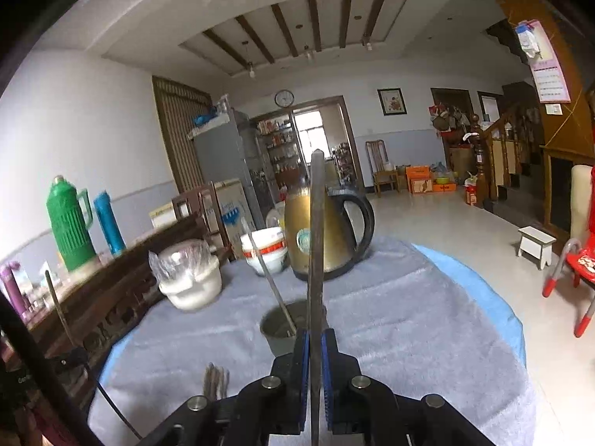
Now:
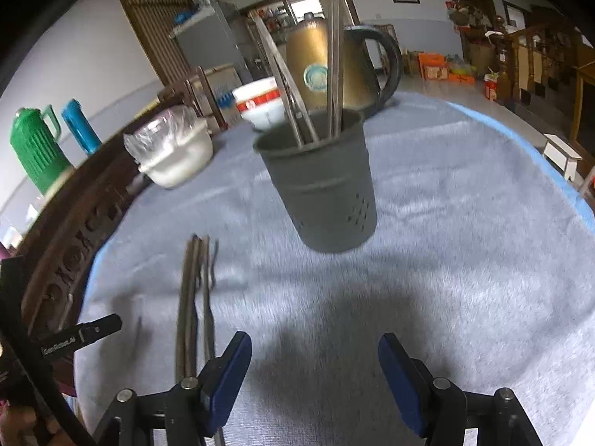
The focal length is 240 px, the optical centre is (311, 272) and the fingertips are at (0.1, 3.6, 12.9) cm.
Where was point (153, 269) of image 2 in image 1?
[173, 380]
